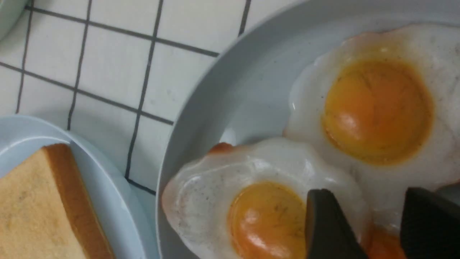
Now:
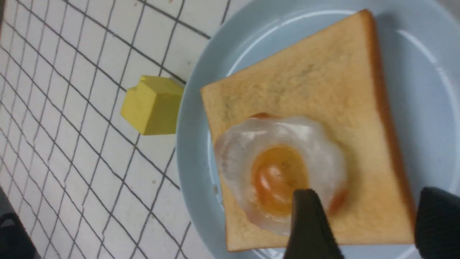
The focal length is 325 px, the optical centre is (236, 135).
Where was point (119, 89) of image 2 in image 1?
out of view
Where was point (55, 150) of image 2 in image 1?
out of view
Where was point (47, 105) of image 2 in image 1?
out of view
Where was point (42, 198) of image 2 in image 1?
out of view
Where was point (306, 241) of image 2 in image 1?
on the gripper
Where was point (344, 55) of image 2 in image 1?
[43, 183]
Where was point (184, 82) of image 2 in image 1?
out of view
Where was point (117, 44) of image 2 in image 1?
out of view
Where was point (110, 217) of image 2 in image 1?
out of view
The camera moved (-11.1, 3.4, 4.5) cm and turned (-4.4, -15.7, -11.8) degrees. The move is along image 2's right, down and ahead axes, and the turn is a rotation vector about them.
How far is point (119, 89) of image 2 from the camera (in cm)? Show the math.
Same point in image 1: out of view, so can't triangulate
Estimated depth ≈ 32.1 cm
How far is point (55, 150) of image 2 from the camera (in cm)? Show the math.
Same point in image 1: out of view, so can't triangulate
Estimated depth ≈ 41.0 cm
